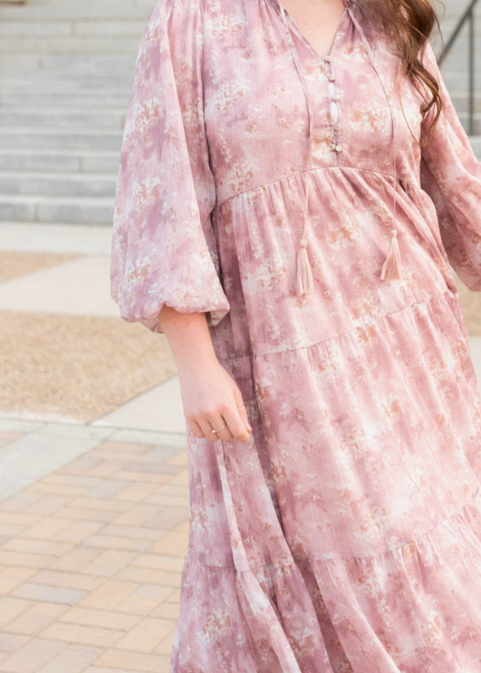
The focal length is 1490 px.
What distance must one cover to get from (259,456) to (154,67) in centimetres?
67

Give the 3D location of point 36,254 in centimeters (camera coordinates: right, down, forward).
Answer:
(-133, -53, 983)

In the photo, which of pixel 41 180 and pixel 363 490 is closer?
pixel 363 490

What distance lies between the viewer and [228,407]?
2.43m

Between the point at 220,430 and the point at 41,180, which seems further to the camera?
the point at 41,180

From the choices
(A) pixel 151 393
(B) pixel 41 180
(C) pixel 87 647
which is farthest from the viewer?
(B) pixel 41 180

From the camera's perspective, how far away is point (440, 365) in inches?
104

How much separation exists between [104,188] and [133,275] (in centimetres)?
926

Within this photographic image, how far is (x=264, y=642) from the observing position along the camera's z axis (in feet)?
8.20

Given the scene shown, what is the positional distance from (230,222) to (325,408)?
0.35 metres

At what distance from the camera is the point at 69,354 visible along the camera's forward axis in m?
6.95

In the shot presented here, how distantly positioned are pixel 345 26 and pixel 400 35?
113 millimetres

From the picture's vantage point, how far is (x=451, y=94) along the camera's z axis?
12278mm

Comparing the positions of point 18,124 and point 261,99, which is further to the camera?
point 18,124

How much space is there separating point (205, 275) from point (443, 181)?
0.57 meters

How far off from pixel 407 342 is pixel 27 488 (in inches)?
108

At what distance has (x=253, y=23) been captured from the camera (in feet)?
8.24

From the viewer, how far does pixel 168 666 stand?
3.73 m

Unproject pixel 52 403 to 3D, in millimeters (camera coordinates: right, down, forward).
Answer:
(-764, 272, 6111)

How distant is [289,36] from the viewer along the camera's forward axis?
2513mm

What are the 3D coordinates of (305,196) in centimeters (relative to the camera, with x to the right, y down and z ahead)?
(11, -23, 250)

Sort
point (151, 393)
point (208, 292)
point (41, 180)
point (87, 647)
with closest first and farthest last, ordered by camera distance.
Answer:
point (208, 292), point (87, 647), point (151, 393), point (41, 180)

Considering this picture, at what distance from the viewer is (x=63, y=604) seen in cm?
412
